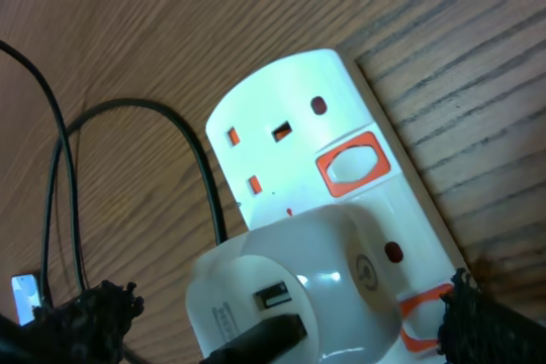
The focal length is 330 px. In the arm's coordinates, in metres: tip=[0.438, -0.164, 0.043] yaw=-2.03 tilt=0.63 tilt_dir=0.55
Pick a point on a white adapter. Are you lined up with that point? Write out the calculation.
White adapter: at (303, 288)
Where the gripper would land if lowered vertically: (289, 301)
Gap right in the picture ≈ 0.008 m
Gap up in the picture ≈ 0.008 m
Picture right, in the arm's axes = (cos(yaw), sin(yaw)) = (cos(-2.03), sin(-2.03)) = (-0.443, -0.896)
Picture up, in the arm's axes = (-sin(yaw), cos(yaw)) = (0.896, -0.443)
Move = gap right · picture right + gap up · picture up = 0.008 · (-0.443, -0.896) + 0.008 · (0.896, -0.443) = (0.004, -0.011) m
Target = tip + move = (0.438, -0.164) + (0.004, -0.011) = (0.442, -0.175) m
Length of the move = √(0.004² + (-0.011)²) = 0.012 m
Lined up (within 0.02 m)? 0.012 < 0.02, so yes
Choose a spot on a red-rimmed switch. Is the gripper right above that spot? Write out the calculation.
Red-rimmed switch: at (351, 169)
Where the gripper would land if lowered vertically: (289, 301)
Gap right in the picture ≈ 0.005 m
Gap up in the picture ≈ 0.037 m
Picture right, in the arm's axes = (cos(yaw), sin(yaw)) = (cos(-2.03), sin(-2.03)) = (-0.443, -0.896)
Picture up, in the arm's axes = (-sin(yaw), cos(yaw)) = (0.896, -0.443)
Move = gap right · picture right + gap up · picture up = 0.005 · (-0.443, -0.896) + 0.037 · (0.896, -0.443) = (0.031, -0.021) m
Target = tip + move = (0.438, -0.164) + (0.031, -0.021) = (0.469, -0.185) m
Length of the move = √(0.031² + (-0.021)²) = 0.037 m
Lined up (within 0.02 m)? 0.037 ≥ 0.02, so no
